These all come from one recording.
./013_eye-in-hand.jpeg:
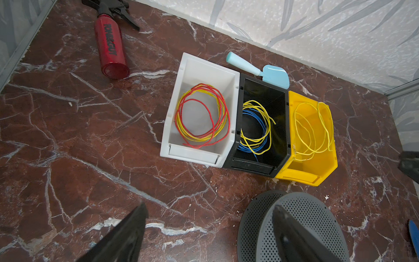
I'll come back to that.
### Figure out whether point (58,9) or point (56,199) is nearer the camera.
point (56,199)

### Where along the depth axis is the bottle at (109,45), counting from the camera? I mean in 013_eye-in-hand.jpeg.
28 cm

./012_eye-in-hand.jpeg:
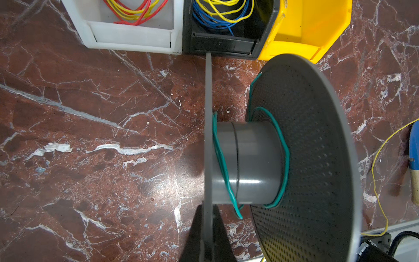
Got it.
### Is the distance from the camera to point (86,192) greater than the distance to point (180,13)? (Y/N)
Y

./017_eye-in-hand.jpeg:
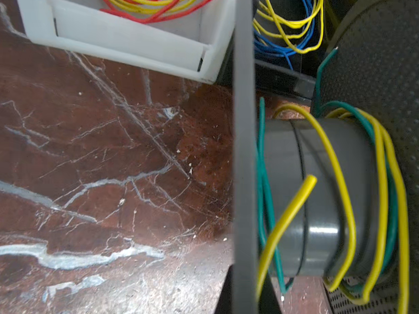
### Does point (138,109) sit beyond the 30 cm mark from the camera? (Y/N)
N

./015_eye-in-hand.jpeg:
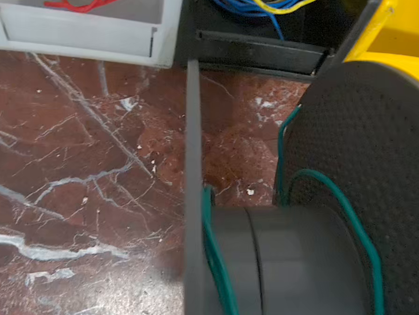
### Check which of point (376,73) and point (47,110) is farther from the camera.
point (47,110)

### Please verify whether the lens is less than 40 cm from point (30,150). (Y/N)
Y

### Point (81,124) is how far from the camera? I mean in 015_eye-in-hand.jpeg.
24 cm

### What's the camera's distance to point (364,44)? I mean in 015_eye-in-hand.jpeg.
22 cm

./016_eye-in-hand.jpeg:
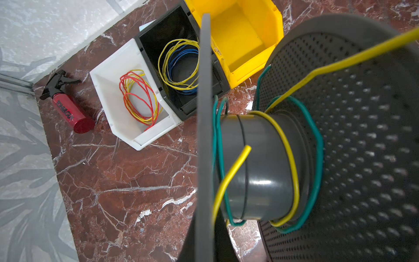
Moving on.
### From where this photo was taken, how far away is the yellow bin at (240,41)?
33 cm

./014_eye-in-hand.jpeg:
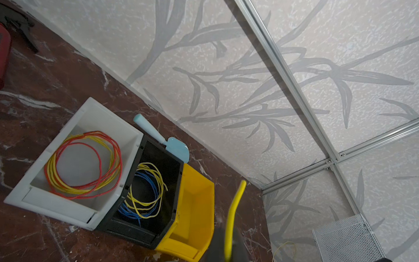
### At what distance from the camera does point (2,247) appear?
29 cm

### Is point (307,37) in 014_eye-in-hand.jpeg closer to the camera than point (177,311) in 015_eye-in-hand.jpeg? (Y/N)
N

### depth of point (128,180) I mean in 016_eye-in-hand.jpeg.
37 cm

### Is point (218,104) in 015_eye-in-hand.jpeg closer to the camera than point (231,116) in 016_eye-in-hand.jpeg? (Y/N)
N

